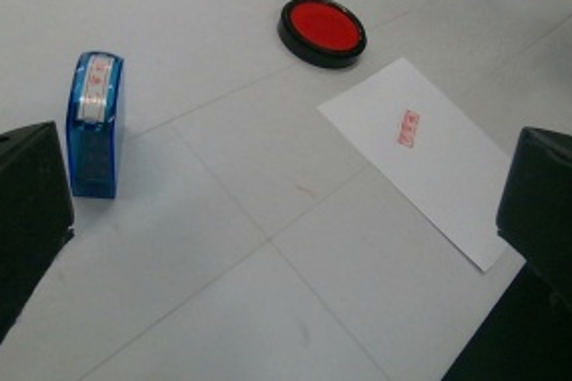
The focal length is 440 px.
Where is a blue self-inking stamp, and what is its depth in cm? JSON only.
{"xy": [97, 109], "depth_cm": 18.0}
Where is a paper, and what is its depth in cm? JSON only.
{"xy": [416, 135], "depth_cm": 30.6}
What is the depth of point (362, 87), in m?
0.320
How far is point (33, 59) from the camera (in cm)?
25.5
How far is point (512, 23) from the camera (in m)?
0.438
